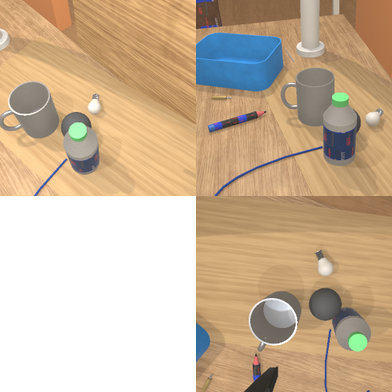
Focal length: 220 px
Operator: What depth would a depth sensor at the camera report for the ball at [325, 304], in millimetres? Roughly is fine. Say it as you would aloud.
Robot: Four hundred six millimetres
Operator: the bottle at [351, 330] further from lens than the spot at [244, 366]
Robot: Nope
Operator: how far away is the ball at [325, 304] from the mug at [275, 318]
(Unit: millimetres) Roughly is fine. Say it as you would aloud.
Robot: One hundred thirty-two millimetres
Operator: Given the bulb at [324, 264] and the plug at [206, 383], return the one closer to the camera.
Robot: The bulb
Operator: what depth is the mug at [275, 318] at
(Unit: millimetres) Roughly is fine. Say it as you would aloud.
Robot: Four hundred eighty-four millimetres
Operator: Quick check: how far is the bottle at [351, 330] from the plug at [206, 383], in millimetres? Roughly is fine. Say it as you would aloud.
Robot: Three hundred seventy-eight millimetres
Operator: Camera distance of the spot at [366, 255], in millimetres? Roughly is fine. Say it as you would aloud.
Robot: Four hundred fifty-two millimetres
Operator: What is the Euclidean distance between the bulb at [324, 264] and the spot at [286, 326], in millimetres? Roughly is fine. Say it as you would aloud.
Robot: One hundred fifty-eight millimetres
